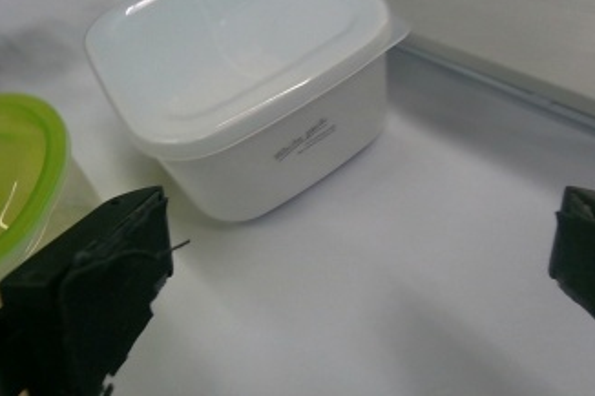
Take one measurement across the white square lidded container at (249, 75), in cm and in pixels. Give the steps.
Actual size ≈ 10.9 cm
Opposite edges: (135, 142), (384, 1)
Size in the image = sqrt((384 - 135)^2 + (142 - 1)^2) = 286 px
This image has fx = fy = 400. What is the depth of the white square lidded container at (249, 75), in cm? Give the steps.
Depth = focal length * actual size / size in the image = 400 * 10.9 / 286 = 15.2 cm
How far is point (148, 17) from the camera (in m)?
0.184
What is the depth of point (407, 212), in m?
0.176
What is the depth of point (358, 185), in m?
0.188
